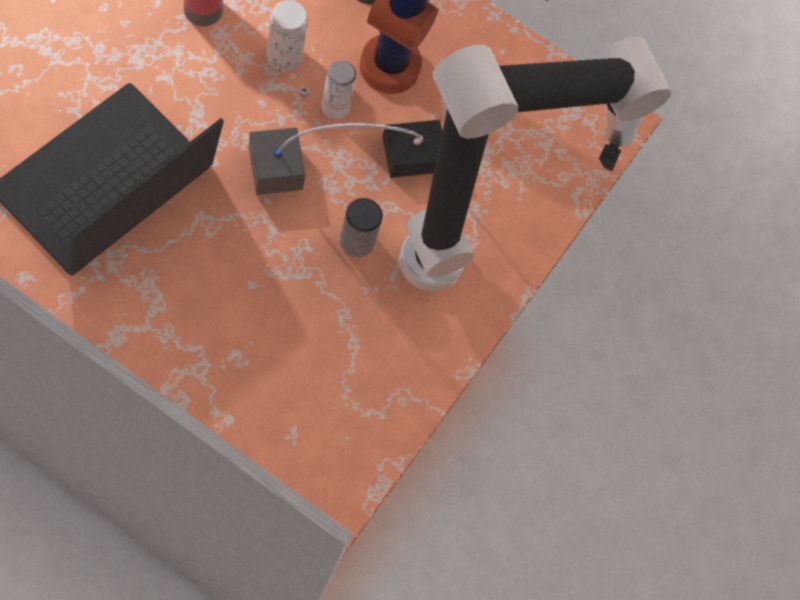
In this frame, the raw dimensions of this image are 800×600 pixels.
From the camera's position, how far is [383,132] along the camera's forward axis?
284.0 cm

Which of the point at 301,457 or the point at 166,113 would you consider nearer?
the point at 301,457

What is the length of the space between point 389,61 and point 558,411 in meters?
1.00

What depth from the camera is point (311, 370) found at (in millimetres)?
2671

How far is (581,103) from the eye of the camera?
7.487ft

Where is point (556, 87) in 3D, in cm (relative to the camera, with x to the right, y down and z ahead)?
(23.0, -31.2, 221.7)

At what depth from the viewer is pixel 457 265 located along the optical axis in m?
2.69

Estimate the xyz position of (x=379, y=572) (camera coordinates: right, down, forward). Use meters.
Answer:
(-0.044, 0.585, 3.241)

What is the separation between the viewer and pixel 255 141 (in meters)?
2.75

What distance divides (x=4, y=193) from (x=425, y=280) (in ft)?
2.53

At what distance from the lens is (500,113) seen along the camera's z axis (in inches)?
84.00

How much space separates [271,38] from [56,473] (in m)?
1.03

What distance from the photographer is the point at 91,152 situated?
2.75 metres

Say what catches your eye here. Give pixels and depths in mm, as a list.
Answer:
- jar (287, 35): 2758 mm
- laptop (102, 175): 2740 mm

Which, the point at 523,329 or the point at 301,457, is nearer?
the point at 301,457

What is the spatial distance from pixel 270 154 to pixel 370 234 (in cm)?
24.7

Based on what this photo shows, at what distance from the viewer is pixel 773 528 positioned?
11.149 ft

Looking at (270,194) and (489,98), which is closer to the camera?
(489,98)
